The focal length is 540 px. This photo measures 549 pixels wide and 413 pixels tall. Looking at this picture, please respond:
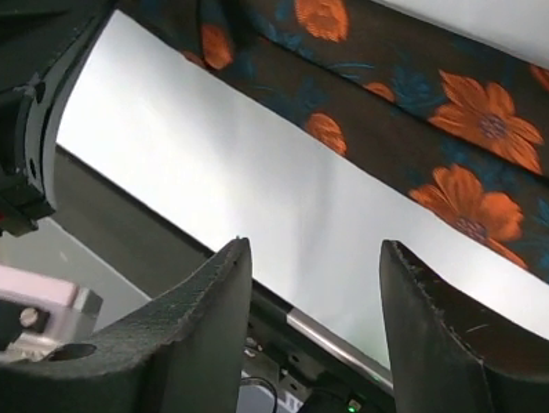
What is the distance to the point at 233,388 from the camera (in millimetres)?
121

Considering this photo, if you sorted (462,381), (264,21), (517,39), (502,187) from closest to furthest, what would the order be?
(462,381), (517,39), (502,187), (264,21)

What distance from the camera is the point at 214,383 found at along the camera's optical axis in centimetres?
10.0

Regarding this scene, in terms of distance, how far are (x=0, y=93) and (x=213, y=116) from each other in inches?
4.09

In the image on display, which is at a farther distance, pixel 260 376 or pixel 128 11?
pixel 260 376

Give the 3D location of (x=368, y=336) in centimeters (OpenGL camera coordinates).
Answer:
(5.4, -7.4, -31.1)

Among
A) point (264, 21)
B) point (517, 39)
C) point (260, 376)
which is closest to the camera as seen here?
point (517, 39)

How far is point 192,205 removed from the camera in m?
0.360

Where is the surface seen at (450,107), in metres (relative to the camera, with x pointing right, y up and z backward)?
(0.061, 0.035, -0.183)

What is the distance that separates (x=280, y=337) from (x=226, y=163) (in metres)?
0.135

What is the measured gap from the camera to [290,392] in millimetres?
399

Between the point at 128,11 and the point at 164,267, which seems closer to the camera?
the point at 128,11

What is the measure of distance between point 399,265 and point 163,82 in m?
0.221

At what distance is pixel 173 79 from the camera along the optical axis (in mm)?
294

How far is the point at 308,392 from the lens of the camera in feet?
1.180

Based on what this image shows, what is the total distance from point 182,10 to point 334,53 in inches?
2.90

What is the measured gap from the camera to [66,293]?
0.671ft

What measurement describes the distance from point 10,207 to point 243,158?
0.119 metres

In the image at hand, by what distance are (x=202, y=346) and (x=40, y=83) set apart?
17.4 cm

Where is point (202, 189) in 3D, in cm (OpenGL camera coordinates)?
(-4.5, 1.1, -34.1)

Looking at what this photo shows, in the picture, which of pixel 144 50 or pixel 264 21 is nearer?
pixel 264 21

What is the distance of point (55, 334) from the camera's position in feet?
0.655

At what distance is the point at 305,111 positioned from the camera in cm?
22.7
